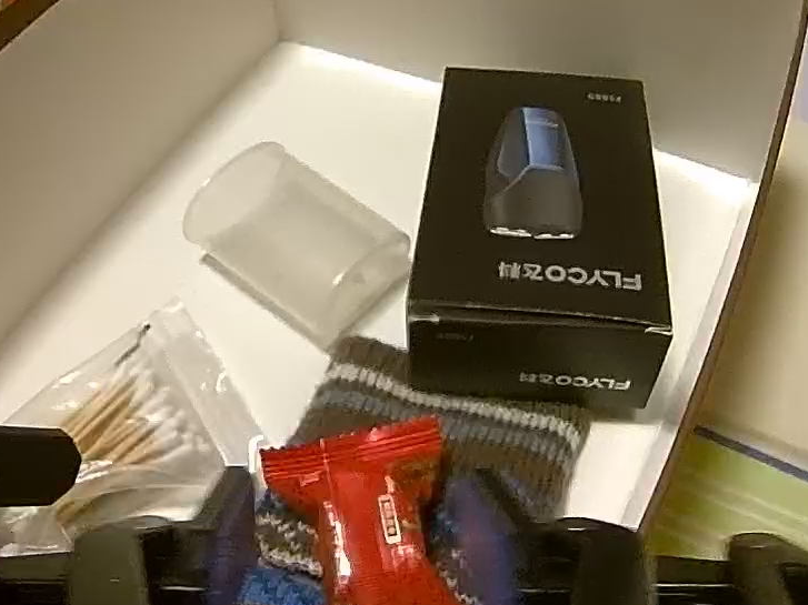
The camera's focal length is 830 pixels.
distance from the knitted sock near (528, 444) to the red snack packet near (361, 490) is roughly 60 mm
The true width of the box near (540, 269) is 76 mm.
Measured from the camera, the closer of the red snack packet near (361, 490) and the knitted sock is the red snack packet.
Along the camera's viewing axis, the box near (540, 269) is 240 mm out.
